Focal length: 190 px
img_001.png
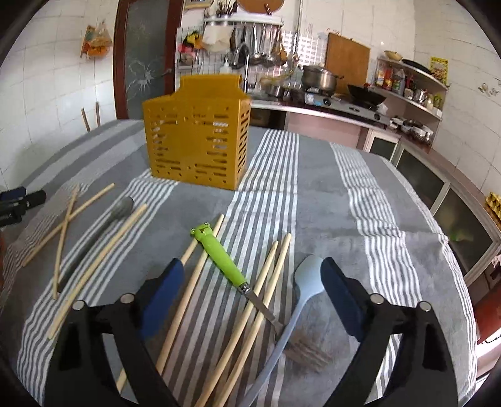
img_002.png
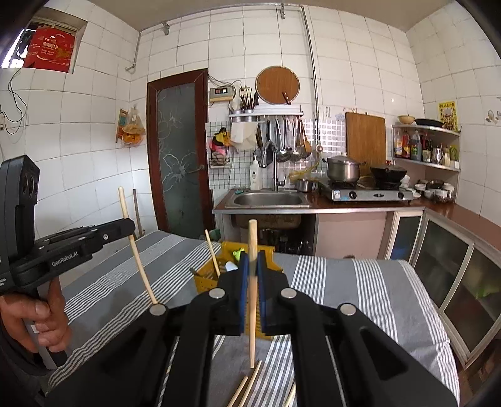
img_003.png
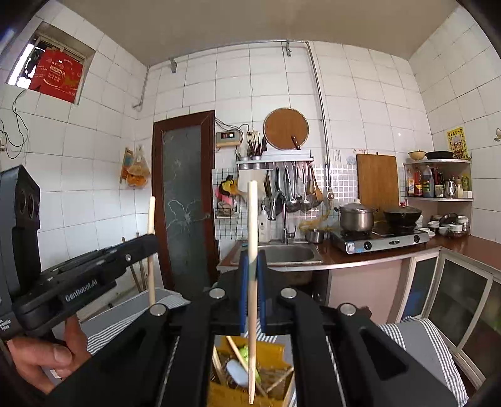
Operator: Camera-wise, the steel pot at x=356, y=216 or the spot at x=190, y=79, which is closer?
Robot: Between the steel pot at x=356, y=216 and the spot at x=190, y=79, the lens is nearest to the steel pot at x=356, y=216.
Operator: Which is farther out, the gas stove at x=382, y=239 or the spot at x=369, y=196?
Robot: Between the gas stove at x=382, y=239 and the spot at x=369, y=196, the greater distance from the camera belongs to the spot at x=369, y=196.
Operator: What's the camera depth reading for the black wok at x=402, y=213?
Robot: The black wok at x=402, y=213 lies at roughly 99.1 centimetres from the camera.
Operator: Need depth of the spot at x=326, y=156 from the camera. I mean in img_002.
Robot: Seen from the camera, the spot at x=326, y=156 lies at a depth of 150.6 centimetres.
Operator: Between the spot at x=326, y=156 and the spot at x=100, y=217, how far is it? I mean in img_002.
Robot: The vector from the spot at x=100, y=217 to the spot at x=326, y=156 has a length of 200.2 centimetres.
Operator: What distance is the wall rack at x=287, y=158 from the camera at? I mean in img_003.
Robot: The camera sees the wall rack at x=287, y=158 at a depth of 141.3 centimetres.
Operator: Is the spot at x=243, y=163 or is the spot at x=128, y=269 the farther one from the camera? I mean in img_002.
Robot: Of the spot at x=243, y=163 and the spot at x=128, y=269, the one sitting further away is the spot at x=243, y=163.
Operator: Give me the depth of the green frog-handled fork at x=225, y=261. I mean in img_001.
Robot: The estimated depth of the green frog-handled fork at x=225, y=261 from the camera is 17.3 centimetres.
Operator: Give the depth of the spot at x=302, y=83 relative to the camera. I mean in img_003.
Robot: The z-distance from the camera to the spot at x=302, y=83 is 143.0 centimetres.
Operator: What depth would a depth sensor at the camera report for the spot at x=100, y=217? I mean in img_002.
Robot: The spot at x=100, y=217 sits 128.4 centimetres from the camera.
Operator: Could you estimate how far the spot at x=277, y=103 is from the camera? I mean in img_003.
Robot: In camera coordinates, the spot at x=277, y=103 has a depth of 147.1 centimetres.
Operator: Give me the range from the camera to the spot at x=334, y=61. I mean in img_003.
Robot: The spot at x=334, y=61 is at a depth of 136.9 centimetres.
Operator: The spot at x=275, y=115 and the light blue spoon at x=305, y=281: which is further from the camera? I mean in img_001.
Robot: Ranking the spot at x=275, y=115 and the light blue spoon at x=305, y=281 by depth, the farther comes out as the spot at x=275, y=115.
